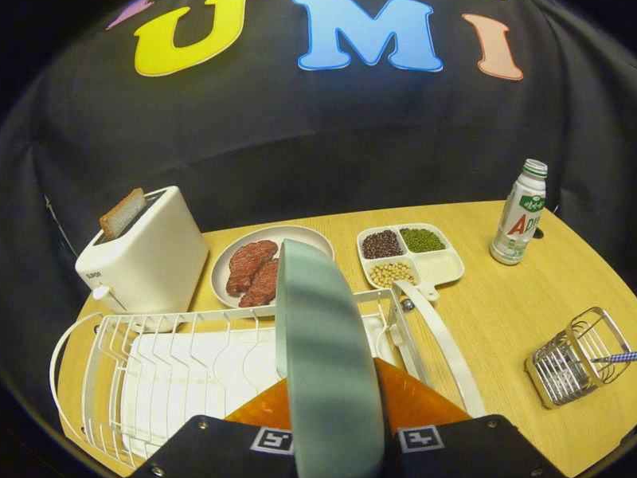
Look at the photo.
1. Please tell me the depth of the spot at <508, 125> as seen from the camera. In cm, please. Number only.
54.8
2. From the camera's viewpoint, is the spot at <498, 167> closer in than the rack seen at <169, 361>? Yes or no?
no
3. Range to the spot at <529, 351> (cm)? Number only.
21.0
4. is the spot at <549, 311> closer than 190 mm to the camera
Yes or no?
no
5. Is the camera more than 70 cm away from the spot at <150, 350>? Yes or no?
no
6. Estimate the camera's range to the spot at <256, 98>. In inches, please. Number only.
19.2
